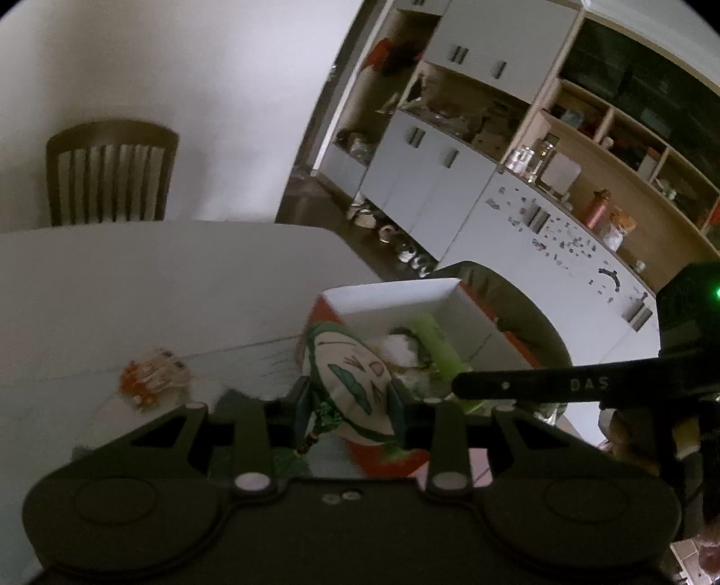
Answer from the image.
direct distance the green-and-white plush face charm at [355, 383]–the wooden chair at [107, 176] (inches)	44
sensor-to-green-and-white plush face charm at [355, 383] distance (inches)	6
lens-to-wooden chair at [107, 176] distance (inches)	32
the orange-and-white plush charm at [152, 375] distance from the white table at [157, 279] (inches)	7
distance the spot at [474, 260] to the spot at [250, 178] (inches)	56
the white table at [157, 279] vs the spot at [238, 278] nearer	white table at [157, 279]
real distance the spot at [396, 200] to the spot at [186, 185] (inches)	65
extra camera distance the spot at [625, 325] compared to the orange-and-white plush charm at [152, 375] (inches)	42
